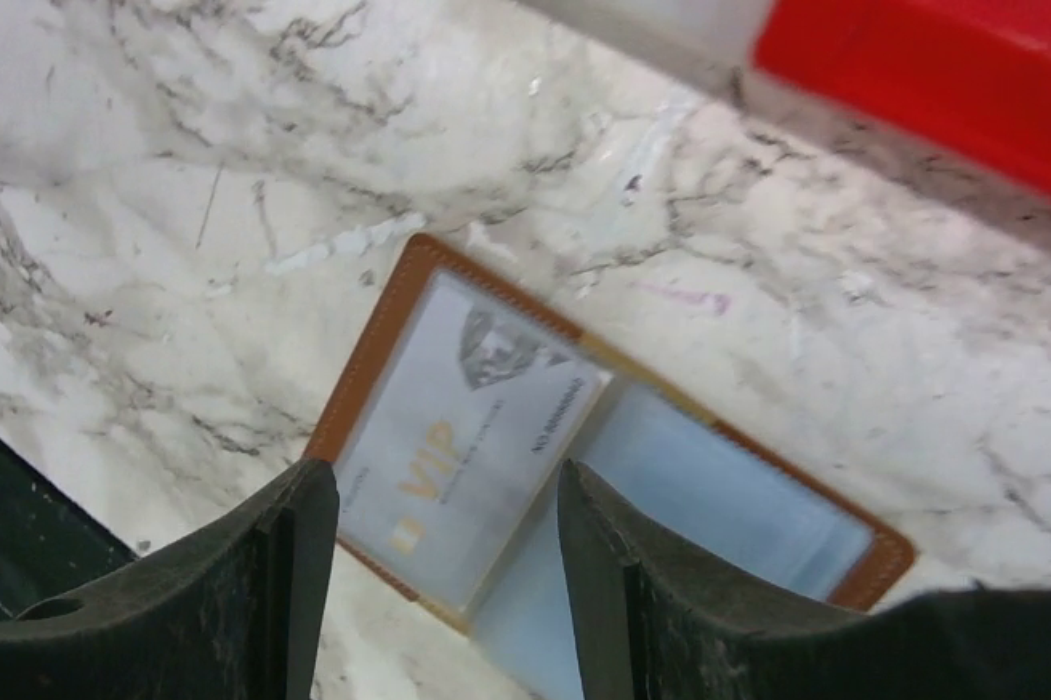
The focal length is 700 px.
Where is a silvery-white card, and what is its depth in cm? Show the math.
Position in the image: (486, 393)
Edge pixels: (373, 394), (537, 492)
Span in pixels = sqrt((537 - 373)**2 + (492 - 394)**2) = 191 px
True span ~ 5.8 cm
Distance from the camera = focal length * true span / span in pixels = 700 * 5.8 / 191 = 21.3 cm
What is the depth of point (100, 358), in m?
0.263
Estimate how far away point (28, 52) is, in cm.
25.1
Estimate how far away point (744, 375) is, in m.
0.185
